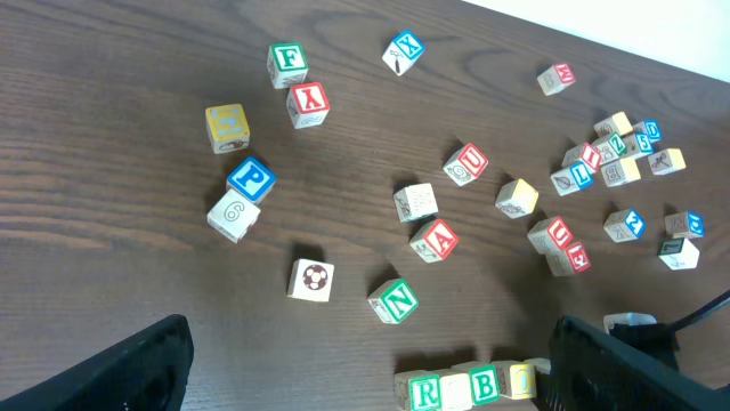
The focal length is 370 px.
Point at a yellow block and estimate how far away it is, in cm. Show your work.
Location: (226, 121)
Edges: (208, 125), (245, 119)
Size in pixels = sqrt((245 - 208)^2 + (125 - 119)^2) = 37 px
Actual size ≈ 3.0 cm
Depth = focal length * actual size / size in pixels = 370 * 3.0 / 37 = 30.0 cm
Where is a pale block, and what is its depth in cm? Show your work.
Location: (313, 273)
Edges: (291, 277), (331, 283)
Size in pixels = sqrt((331 - 291)^2 + (283 - 277)^2) = 40 px
Actual size ≈ 3.4 cm
Depth = focal length * actual size / size in pixels = 370 * 3.4 / 40 = 31.4 cm
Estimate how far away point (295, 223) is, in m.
0.342
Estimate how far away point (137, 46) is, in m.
0.332
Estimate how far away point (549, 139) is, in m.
0.495
